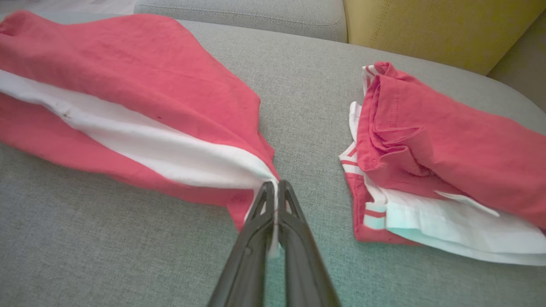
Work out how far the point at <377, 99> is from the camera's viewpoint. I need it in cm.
roughly 19.3 cm
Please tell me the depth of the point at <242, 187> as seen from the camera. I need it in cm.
roughly 11.4 cm
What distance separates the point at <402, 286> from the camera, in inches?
roughly 5.3 in
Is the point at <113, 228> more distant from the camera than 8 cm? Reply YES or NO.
YES
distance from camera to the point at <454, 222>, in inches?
roughly 5.6 in
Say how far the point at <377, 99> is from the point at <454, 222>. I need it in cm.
roughly 11.7 cm
